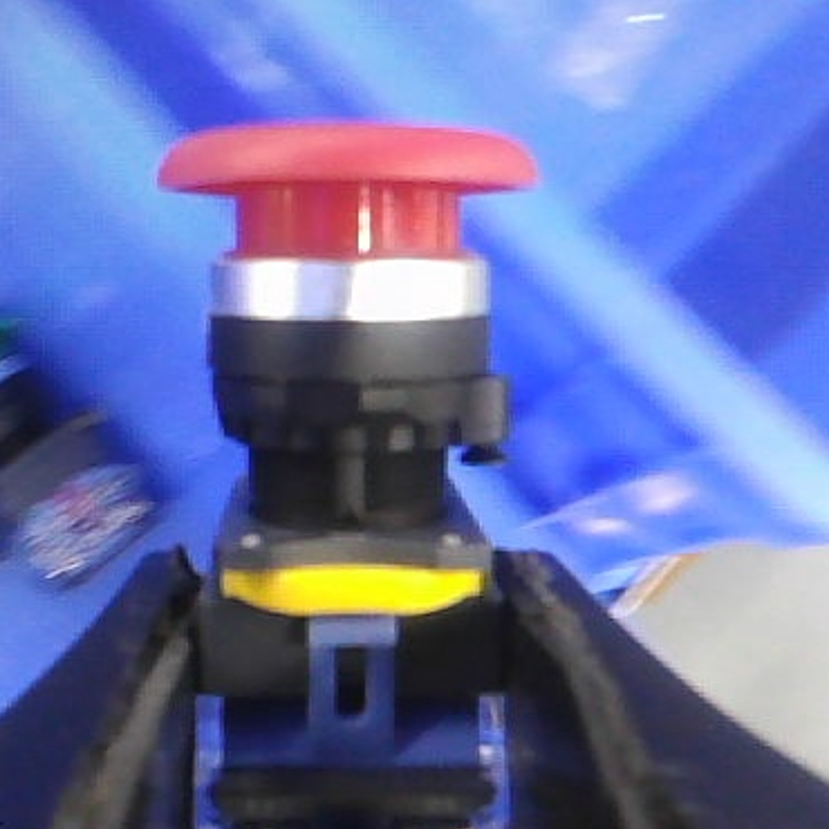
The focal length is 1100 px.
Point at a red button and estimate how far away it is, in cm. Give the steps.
Location: (328, 191)
Edge pixels: (348, 124), (348, 258)
Span in the image = 258 - 124 = 134 px
Physical span ~ 1.2 cm
Distance = focal length * physical span / span in the image = 1100 * 1.2 / 134 = 9.9 cm
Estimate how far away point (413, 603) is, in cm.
9.8
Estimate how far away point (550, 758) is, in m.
0.09
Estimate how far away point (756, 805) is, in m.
0.07
